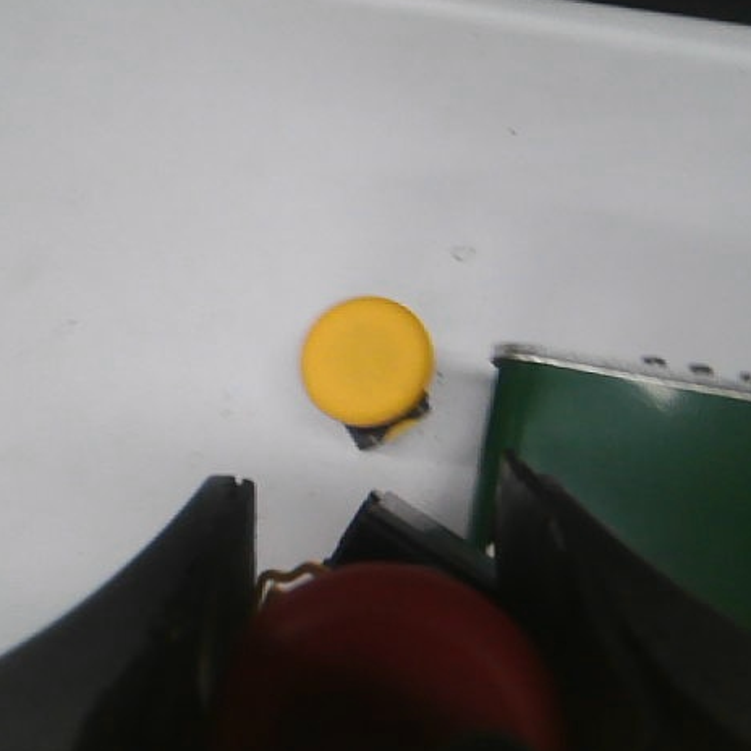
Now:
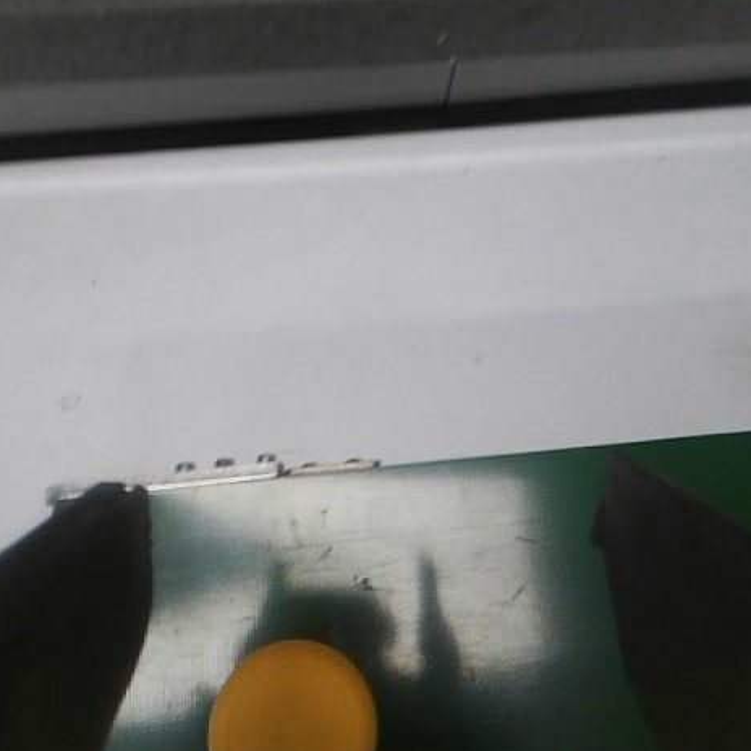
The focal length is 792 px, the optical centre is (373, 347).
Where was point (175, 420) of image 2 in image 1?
[571, 306]
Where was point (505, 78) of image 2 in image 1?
out of view
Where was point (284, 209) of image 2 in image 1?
[733, 94]
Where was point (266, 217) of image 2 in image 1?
[710, 98]
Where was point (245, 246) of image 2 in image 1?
[680, 127]
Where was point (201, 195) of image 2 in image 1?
[639, 55]
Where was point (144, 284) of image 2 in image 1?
[558, 144]
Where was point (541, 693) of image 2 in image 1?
out of view
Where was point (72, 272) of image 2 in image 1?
[480, 113]
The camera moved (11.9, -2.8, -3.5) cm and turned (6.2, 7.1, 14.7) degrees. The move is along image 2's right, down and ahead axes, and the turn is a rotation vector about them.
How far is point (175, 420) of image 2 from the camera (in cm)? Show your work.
In image 1: (571, 306)
Lens distortion: small
With the camera's turn undone = (571, 306) rotated by (-6.2, -7.1, -14.7) degrees = (464, 356)
Parallax in x = 464 − 175 = 289 px
Pixels from centre = 464 − 373 = 91 px
Depth = (focal length × move right − pixels from centre × move ahead) / parallax = (792 × 11.9 − 91 × (-3.5)) / 289 = (9424.8 − (-318.5)) / 289 = 9743.3 / 289 = 33.7 cm
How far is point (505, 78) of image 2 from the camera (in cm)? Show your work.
In image 1: out of view, so can't triangulate
Depth by eye ≈ 37.6 cm
